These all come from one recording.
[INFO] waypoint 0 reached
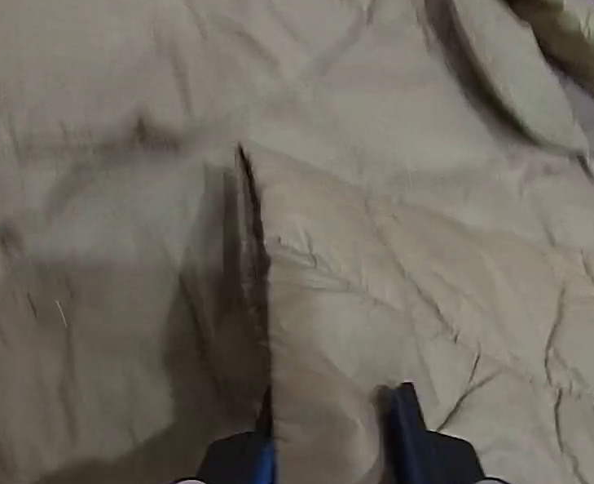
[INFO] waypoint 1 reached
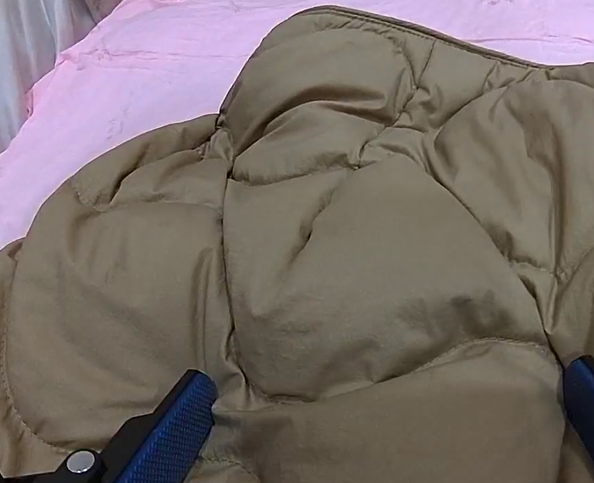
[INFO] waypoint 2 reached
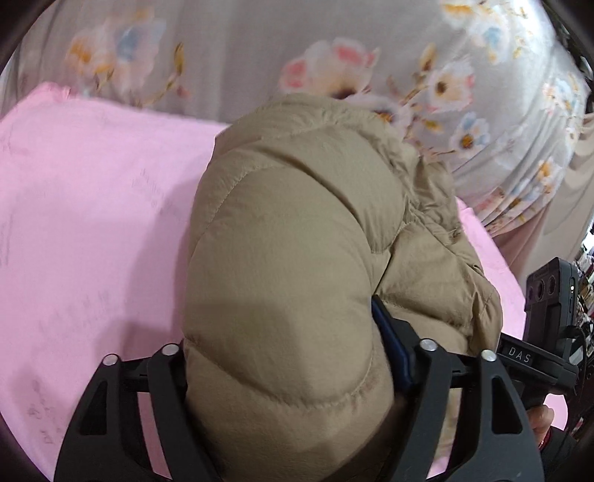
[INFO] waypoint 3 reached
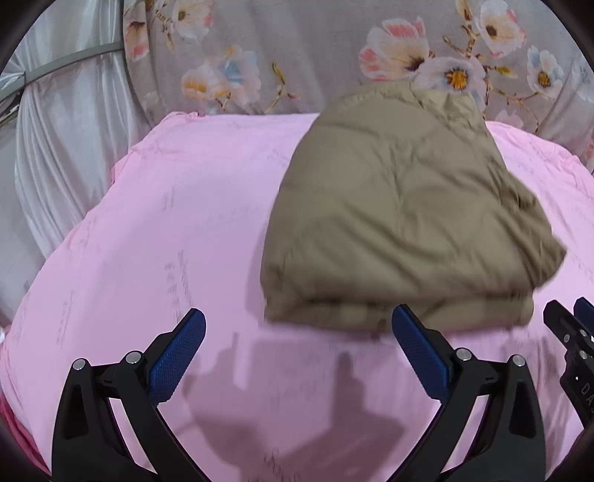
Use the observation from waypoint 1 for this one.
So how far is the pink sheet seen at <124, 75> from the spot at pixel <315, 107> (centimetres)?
45.6 cm
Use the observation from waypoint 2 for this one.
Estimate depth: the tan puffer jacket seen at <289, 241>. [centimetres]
9.4 cm
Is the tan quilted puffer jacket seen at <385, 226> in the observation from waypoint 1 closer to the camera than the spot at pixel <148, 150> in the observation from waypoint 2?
Yes
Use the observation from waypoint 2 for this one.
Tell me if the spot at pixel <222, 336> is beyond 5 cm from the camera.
Yes
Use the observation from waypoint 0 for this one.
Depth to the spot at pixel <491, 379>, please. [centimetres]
14.8 cm
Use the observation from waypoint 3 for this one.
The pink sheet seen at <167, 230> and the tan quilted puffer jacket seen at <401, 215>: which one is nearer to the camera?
The tan quilted puffer jacket
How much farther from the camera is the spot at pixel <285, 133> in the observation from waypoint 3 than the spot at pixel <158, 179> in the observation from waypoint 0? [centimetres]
30.6 cm
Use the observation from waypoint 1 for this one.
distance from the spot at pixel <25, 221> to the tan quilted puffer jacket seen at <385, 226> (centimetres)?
34.6 cm
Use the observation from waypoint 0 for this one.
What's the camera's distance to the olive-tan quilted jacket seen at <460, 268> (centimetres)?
16.8 cm
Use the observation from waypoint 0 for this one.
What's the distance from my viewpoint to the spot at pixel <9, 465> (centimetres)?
10.1 cm
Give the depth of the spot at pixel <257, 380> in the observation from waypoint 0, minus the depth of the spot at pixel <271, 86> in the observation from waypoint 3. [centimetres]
-37.6 cm
